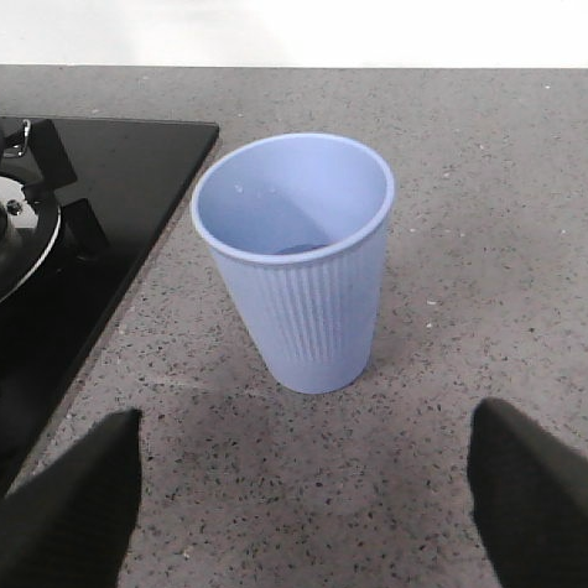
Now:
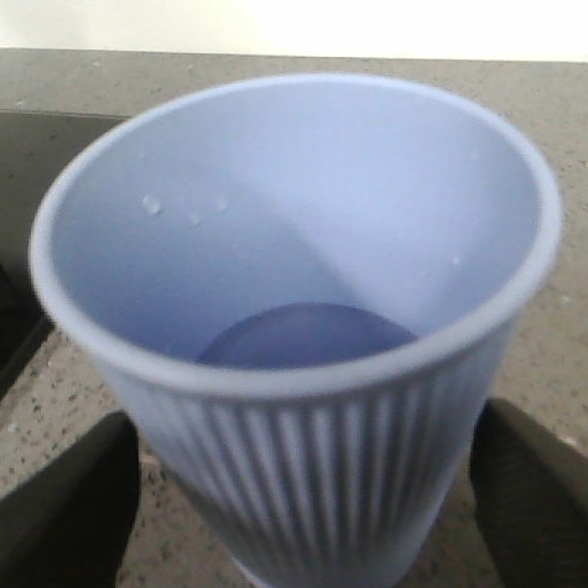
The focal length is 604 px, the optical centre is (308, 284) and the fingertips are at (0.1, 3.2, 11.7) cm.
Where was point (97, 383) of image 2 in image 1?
[176, 285]
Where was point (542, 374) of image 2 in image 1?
[426, 271]
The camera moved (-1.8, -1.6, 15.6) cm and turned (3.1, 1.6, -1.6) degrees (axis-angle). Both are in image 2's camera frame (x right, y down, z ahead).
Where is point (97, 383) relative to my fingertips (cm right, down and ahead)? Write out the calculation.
Match in image 1: (176, 285)
Lens distortion: small
Without the rotation = (176, 285) rotated by (-3.1, -1.6, 1.6) degrees = (158, 314)
Shift in y = 314 - 383 = -69 px
Pixels from centre = 314 - 284 = 30 px
Depth = (focal length * move down - pixels from centre * move ahead) / shift = (604 * (-1.6) - 30 * 15.6) / (-69) = (-966.4 - 468) / (-69) = -1434.4 / (-69) = 20.8 cm
Right of the camera = (x - centre x) * depth / focal length = (97 - 308) * 20.8 / 604 = -7.3 cm
Down from the camera = (y - centre y) * depth / focal length = (383 - 284) * 20.8 / 604 = 3.4 cm
From the fingertips = (right, down, depth) - fingertips = (-7.3, 3.4, 20.8) - (0.1, 3.2, 11.7) = (-7.4, 0.2, 9.1) cm
Between the fingers? no
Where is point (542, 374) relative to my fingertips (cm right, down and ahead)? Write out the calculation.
Match in image 1: (426, 271)
Lens distortion: small
Without the rotation = (426, 271) rotated by (-3.1, -1.6, 1.6) degrees = (408, 307)
Shift in x = 408 - 542 = -134 px
Pixels from centre = 408 - 308 = 100 px
Depth = (focal length * move right - pixels from centre * move ahead) / shift = (604 * (-1.8) - 100 * 15.6) / (-134) = (-1087.2 - 1560) / (-134) = -2647.2 / (-134) = 19.8 cm
Right of the camera = (x - centre x) * depth / focal length = (542 - 308) * 19.8 / 604 = 7.7 cm
Down from the camera = (y - centre y) * depth / focal length = (374 - 284) * 19.8 / 604 = 3.0 cm
From the fingertips = (right, down, depth) - fingertips = (7.7, 3.0, 19.8) - (0.1, 3.2, 11.7) = (7.6, -0.2, 8.1) cm
Between the fingers? no
